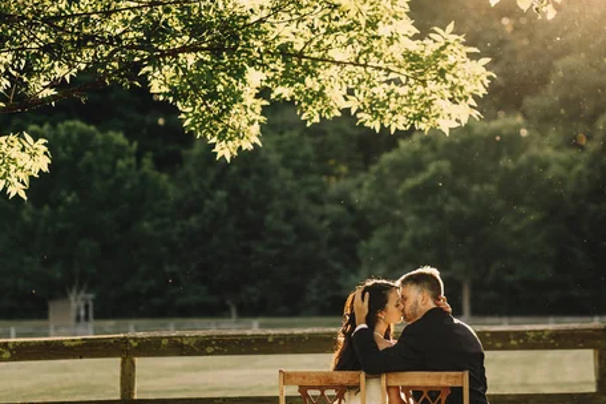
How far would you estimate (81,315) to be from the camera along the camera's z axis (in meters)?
63.8

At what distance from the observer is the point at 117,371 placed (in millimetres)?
35517

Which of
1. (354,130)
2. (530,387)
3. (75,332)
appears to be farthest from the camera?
(354,130)

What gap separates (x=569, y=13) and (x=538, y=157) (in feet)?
29.7

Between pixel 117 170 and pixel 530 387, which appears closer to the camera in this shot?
pixel 530 387

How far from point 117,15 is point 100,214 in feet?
183

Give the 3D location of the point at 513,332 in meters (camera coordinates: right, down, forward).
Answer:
(1.79, 1.12, 10.41)

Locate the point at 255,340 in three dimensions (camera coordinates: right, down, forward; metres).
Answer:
(-0.40, 1.19, 10.35)

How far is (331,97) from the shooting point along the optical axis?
11.7 metres

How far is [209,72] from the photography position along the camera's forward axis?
10665 millimetres

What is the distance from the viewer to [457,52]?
11.5 m

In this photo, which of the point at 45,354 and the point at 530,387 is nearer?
the point at 45,354

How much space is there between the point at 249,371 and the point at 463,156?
31605 mm

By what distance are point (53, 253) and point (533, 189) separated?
25.2 metres

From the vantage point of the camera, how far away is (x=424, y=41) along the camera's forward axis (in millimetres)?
11585

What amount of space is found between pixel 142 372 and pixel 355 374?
30.8m

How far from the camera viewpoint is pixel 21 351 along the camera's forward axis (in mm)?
10340

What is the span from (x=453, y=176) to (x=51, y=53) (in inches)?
2183

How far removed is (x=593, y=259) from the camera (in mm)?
58963

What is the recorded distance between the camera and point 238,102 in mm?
11477

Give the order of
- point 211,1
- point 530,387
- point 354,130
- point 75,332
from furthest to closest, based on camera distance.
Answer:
point 354,130 > point 75,332 > point 530,387 > point 211,1

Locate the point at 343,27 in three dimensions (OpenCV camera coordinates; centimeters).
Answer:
(36, -157, 1089)
